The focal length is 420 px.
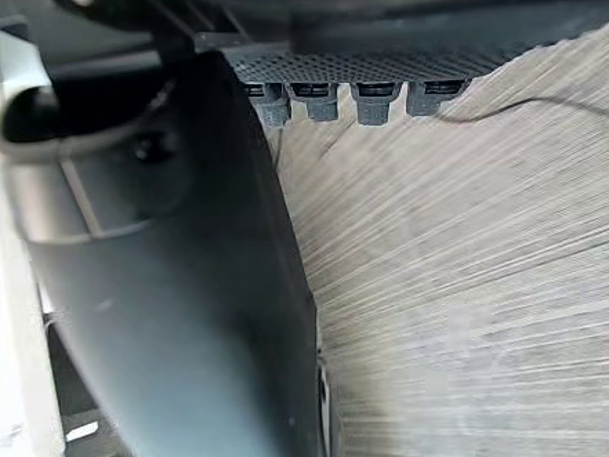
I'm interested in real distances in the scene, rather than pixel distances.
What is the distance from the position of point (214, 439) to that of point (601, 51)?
0.68 metres

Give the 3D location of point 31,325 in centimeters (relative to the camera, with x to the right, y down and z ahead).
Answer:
(-55.5, 19.5, 92.8)

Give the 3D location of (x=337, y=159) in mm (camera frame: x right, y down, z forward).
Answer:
(87, -182, 1084)

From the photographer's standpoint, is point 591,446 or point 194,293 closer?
point 194,293

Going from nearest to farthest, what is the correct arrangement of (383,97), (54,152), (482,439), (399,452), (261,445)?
(54,152) → (261,445) → (383,97) → (482,439) → (399,452)

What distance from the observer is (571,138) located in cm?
58.2

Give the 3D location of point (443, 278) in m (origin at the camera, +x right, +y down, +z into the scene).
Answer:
(0.288, 0.103, 0.849)

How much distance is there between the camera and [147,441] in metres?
0.07

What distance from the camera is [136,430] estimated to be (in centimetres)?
7.3

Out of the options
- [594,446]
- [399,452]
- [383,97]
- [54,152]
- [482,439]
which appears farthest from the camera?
[399,452]

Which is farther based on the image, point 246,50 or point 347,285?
point 347,285

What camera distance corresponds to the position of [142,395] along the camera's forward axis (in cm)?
6.9

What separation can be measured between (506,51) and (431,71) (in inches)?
0.59

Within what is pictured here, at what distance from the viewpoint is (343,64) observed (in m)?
0.07

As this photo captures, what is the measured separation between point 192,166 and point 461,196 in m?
0.78

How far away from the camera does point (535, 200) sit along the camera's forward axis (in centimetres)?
65.1

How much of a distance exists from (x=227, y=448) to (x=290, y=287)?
0.03 meters

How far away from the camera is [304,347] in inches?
3.12

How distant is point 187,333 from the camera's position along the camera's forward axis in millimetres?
66

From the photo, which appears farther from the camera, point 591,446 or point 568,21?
point 591,446

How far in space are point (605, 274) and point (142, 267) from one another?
70.2 cm

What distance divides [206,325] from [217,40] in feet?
0.14

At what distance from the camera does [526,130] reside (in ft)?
2.09
